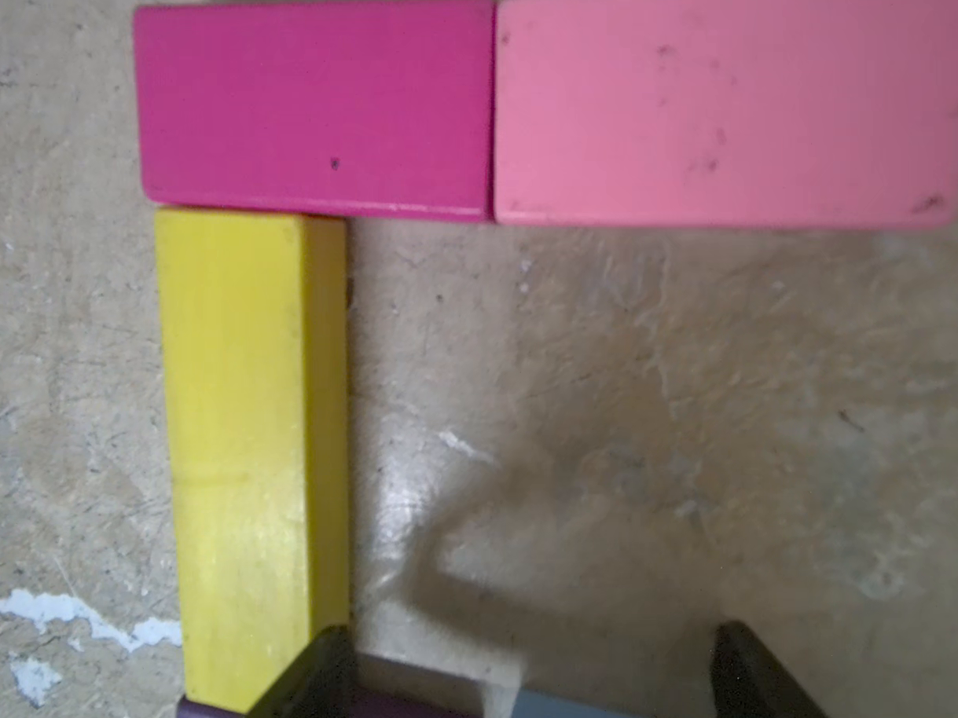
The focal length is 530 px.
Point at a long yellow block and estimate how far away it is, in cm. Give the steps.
Position in the image: (251, 272)
Edges: (170, 460), (345, 458)
Span in pixels = √((345 - 170)² + (460 - 458)²) = 175 px
Actual span ≈ 3.1 cm
Distance from the camera = focal length · actual span / span in pixels = 530 · 3.1 / 175 = 9.4 cm
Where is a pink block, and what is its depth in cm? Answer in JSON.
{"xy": [764, 102], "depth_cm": 6.9}
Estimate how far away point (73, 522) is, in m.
0.123
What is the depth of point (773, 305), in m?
0.087
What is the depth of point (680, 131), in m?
0.071
